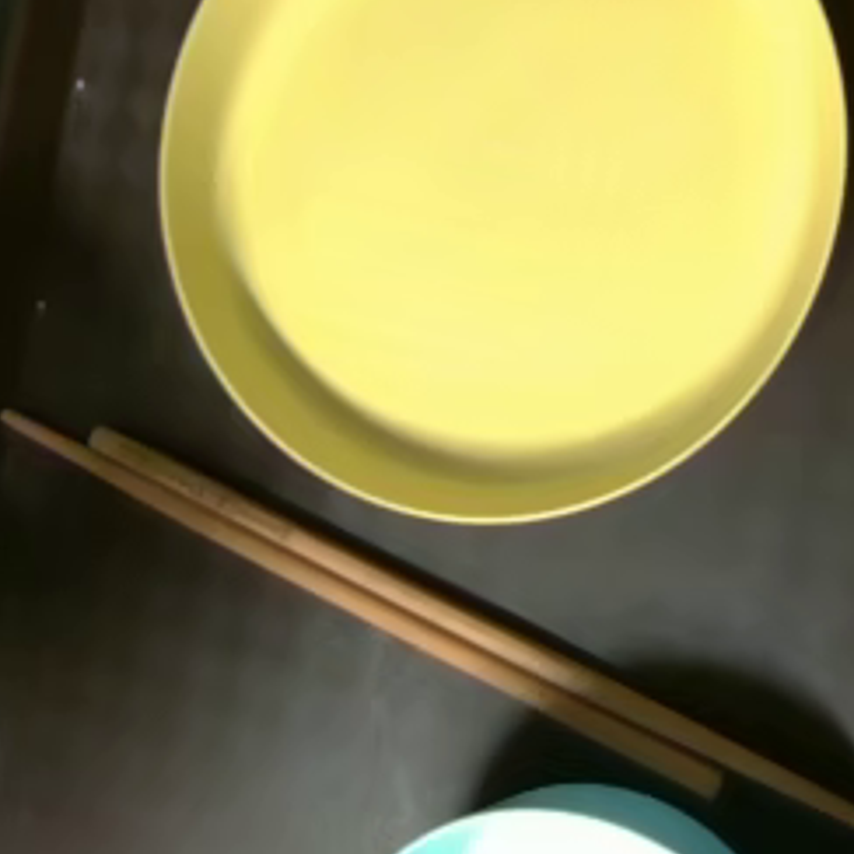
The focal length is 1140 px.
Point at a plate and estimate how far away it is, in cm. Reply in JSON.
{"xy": [505, 148], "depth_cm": 30.8}
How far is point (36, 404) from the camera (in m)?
0.356
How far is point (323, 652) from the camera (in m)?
0.323
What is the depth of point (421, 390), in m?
0.314
